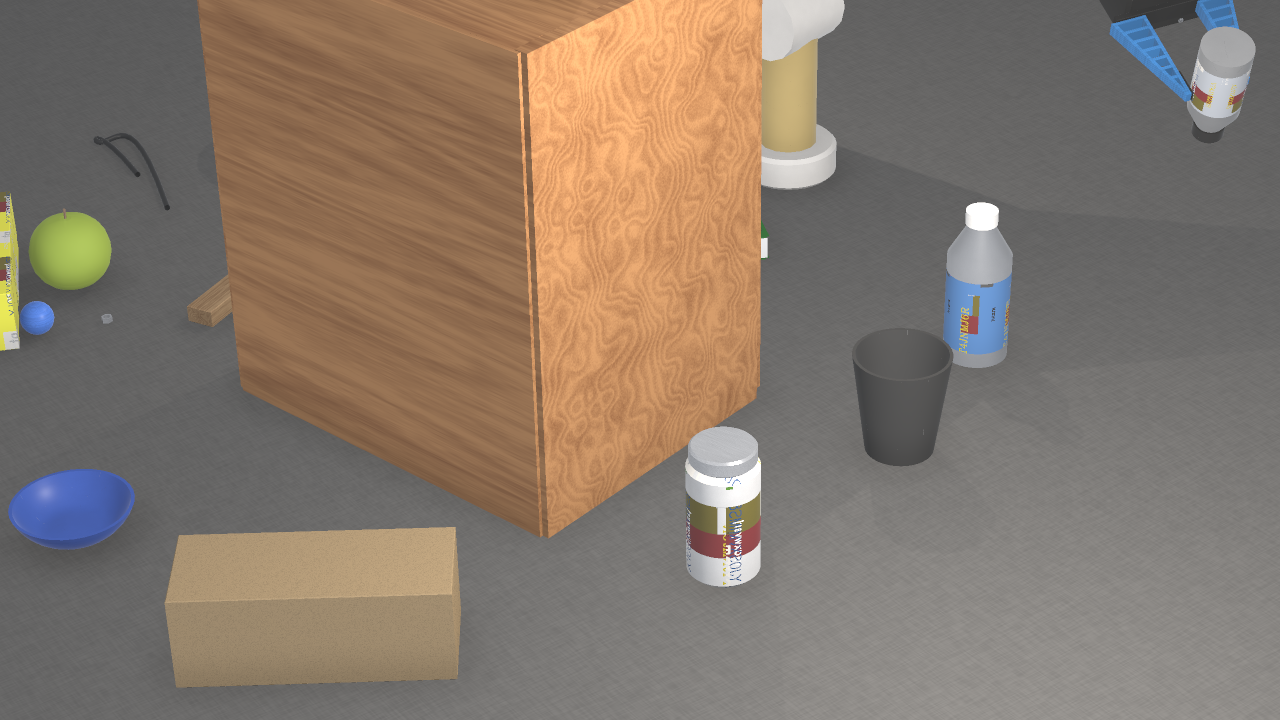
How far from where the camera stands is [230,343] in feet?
8.512

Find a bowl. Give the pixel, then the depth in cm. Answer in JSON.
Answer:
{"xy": [72, 508], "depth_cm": 235.6}

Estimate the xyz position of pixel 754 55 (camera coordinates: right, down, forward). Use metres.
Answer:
(0.097, -0.259, 2.308)

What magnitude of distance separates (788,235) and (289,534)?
768 millimetres

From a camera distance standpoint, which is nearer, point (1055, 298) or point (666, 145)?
point (666, 145)

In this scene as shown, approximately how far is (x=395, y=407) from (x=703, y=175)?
1.116 feet

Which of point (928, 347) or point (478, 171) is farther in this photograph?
point (928, 347)

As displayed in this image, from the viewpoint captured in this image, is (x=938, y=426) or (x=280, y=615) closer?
(x=280, y=615)

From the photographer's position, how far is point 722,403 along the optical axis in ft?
8.048

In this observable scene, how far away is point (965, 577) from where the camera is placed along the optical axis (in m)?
2.254

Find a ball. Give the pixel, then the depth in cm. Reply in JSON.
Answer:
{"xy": [37, 317], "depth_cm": 259.4}

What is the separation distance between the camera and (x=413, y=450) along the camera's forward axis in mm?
2383

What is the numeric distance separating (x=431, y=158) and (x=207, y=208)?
0.689m

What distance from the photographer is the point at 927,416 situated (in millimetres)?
2367

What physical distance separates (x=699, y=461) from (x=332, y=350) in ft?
1.299

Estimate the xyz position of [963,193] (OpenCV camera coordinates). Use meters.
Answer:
(0.337, -0.173, 2.823)

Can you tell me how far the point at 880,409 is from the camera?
2.361 metres

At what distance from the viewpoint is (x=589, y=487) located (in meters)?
2.334

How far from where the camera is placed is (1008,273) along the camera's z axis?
2494mm
